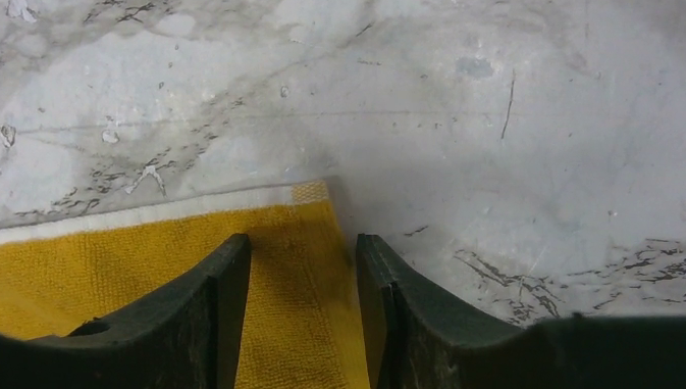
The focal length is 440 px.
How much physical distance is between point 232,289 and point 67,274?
3.59 inches

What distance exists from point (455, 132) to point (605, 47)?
0.049 meters

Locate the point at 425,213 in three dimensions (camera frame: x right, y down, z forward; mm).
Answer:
(27, 6, 149)

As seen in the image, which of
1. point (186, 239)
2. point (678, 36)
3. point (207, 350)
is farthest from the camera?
point (186, 239)

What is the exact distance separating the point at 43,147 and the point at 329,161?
0.107 meters

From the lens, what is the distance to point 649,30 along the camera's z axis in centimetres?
13.0

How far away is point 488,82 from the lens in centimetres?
13.8

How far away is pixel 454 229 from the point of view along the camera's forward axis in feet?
0.490

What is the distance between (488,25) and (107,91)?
5.05 inches

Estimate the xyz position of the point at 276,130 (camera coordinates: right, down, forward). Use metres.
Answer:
(-0.022, -0.022, 0.147)

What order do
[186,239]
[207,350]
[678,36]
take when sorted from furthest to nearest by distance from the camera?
[186,239] > [678,36] > [207,350]

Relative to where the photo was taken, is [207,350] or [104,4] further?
[104,4]

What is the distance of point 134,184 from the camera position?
15.7 centimetres

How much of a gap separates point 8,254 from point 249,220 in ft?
0.329

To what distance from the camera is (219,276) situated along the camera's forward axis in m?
0.103

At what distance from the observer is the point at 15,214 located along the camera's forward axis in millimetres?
165

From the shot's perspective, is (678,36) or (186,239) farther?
(186,239)

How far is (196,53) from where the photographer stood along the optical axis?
14.4cm

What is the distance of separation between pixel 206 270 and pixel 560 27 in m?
0.122

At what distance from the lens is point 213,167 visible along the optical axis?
153mm

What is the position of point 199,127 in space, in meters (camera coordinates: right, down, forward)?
(-0.050, -0.023, 0.150)

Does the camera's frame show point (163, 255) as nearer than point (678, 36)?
No

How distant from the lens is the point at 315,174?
150mm
